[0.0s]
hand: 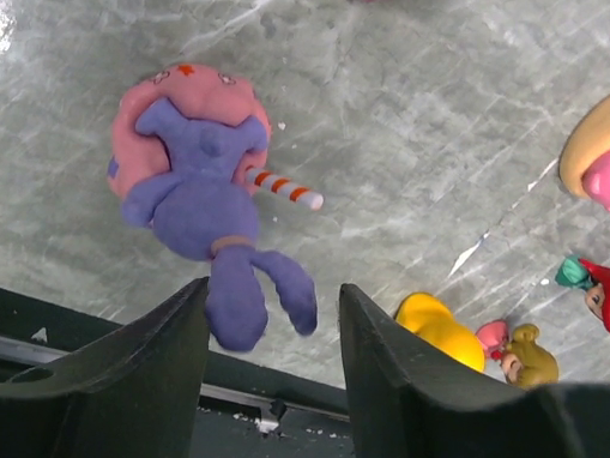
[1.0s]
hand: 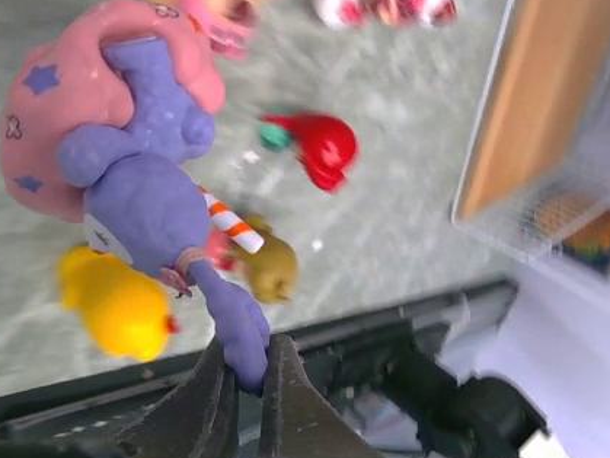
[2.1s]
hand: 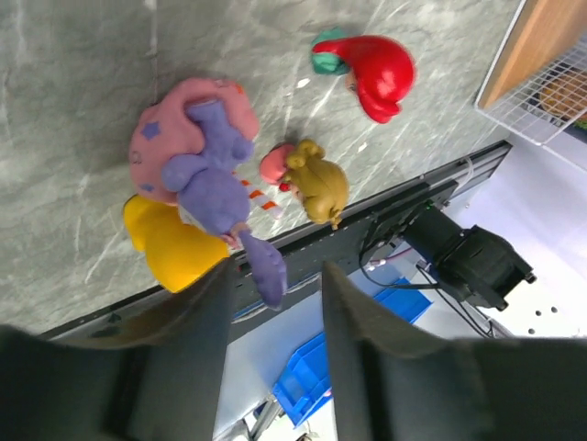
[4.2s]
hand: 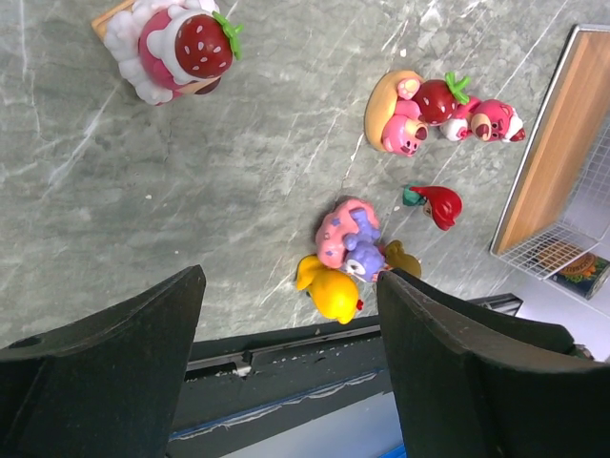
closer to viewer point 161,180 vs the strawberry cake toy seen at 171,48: the strawberry cake toy seen at 171,48
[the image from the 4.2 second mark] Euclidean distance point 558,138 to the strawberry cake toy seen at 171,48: 522 mm
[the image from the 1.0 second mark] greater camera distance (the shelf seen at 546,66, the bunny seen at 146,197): the shelf
